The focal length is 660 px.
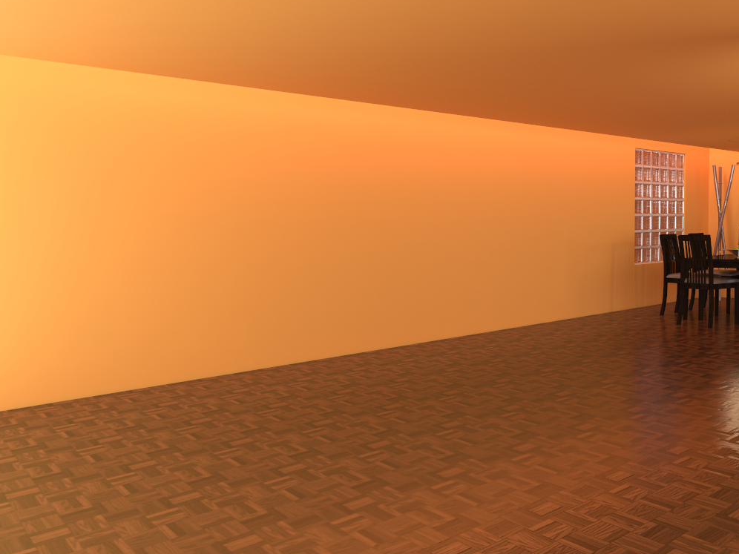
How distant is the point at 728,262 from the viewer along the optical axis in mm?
5797

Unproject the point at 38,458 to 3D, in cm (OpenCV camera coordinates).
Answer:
(-133, 73, 266)

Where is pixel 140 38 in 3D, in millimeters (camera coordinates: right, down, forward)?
(-962, -1001, 2769)

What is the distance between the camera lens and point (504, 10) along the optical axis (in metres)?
2.49

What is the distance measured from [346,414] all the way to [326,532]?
1.25 m

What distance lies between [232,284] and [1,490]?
2020 mm

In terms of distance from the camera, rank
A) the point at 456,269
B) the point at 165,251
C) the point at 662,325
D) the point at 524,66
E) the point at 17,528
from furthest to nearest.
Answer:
the point at 662,325
the point at 456,269
the point at 165,251
the point at 524,66
the point at 17,528

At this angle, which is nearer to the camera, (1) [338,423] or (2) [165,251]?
(1) [338,423]

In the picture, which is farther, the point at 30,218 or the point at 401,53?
the point at 30,218

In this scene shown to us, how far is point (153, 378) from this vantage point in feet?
12.8

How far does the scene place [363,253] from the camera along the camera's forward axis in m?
4.81

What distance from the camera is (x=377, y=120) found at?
4830 millimetres

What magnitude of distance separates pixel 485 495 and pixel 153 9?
2087mm

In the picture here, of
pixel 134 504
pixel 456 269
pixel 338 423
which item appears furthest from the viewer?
pixel 456 269

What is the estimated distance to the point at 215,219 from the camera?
4086mm

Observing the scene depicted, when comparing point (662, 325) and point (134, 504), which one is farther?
point (662, 325)

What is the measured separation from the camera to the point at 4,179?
11.1 feet

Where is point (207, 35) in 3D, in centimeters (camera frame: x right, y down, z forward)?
(-67, -100, 273)

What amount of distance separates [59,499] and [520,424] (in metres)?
1.89

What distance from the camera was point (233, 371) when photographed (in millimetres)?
4205

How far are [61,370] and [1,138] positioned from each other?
125cm

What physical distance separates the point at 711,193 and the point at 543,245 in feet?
10.8

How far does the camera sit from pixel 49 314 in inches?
139
